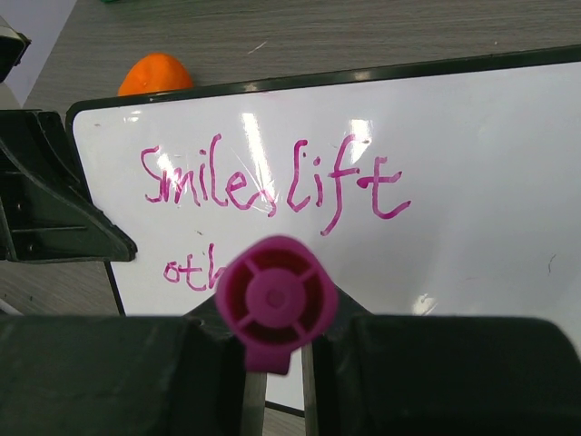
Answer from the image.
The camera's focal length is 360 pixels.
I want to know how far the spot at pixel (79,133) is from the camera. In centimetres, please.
22.4 centimetres.
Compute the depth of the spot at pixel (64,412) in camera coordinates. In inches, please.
1.1 inches.
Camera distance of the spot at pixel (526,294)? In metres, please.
0.155 metres.
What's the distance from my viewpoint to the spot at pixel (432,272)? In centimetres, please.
16.7 centimetres.
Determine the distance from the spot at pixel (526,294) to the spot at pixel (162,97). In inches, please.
8.0 inches.
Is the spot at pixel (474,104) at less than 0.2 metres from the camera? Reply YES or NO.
YES.
